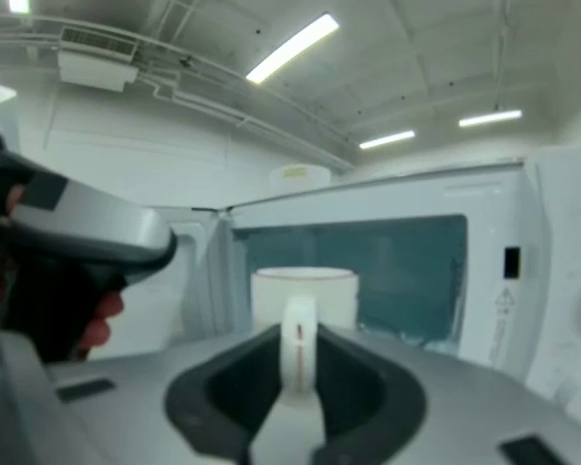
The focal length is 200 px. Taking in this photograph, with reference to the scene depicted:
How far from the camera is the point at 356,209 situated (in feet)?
0.55

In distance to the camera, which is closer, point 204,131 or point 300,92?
point 204,131

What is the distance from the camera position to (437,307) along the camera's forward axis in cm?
30.5

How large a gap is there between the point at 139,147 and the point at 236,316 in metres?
3.24

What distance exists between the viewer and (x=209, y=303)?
0.27 meters

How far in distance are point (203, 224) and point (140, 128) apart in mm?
3330

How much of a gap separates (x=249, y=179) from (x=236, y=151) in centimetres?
57.3

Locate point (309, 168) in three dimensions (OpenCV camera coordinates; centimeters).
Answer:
(2.7, -8.9, 27.2)

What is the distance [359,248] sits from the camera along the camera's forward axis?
432 millimetres

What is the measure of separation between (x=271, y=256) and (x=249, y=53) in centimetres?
363.8

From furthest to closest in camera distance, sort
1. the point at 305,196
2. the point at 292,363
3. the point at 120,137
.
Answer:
1. the point at 120,137
2. the point at 305,196
3. the point at 292,363

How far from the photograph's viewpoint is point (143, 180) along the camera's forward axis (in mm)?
2418

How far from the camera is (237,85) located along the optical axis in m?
3.00

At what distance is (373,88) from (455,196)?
4580 mm

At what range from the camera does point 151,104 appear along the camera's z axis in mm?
2451

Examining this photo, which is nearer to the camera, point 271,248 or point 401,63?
point 271,248

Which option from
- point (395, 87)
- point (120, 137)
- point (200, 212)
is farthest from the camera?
point (395, 87)

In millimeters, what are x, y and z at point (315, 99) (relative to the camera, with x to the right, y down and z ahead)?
(525, -2912, 3882)

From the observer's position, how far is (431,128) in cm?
408.1

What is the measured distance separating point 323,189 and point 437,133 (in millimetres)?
5764

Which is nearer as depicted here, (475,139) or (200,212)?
(200,212)

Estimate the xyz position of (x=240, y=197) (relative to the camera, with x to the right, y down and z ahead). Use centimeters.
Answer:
(-88.5, -61.2, 347.1)

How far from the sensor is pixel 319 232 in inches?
19.22
